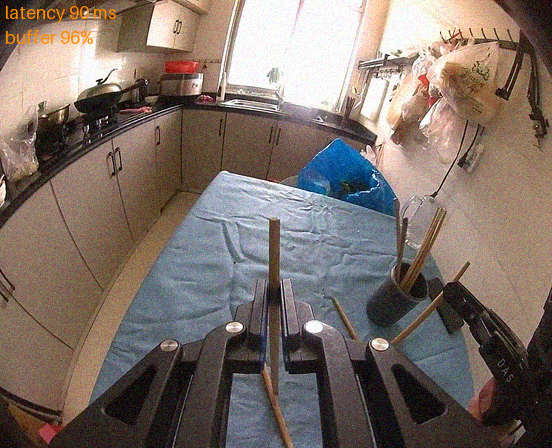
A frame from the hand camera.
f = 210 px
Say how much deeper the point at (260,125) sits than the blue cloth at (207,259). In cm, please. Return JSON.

{"answer_cm": 99}

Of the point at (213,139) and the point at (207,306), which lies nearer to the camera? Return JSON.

{"answer": "point at (207,306)"}

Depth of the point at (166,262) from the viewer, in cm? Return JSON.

{"answer_cm": 34}

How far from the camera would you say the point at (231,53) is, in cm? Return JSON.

{"answer_cm": 146}

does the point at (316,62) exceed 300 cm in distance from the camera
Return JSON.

{"answer": false}

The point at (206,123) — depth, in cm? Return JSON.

{"answer_cm": 137}

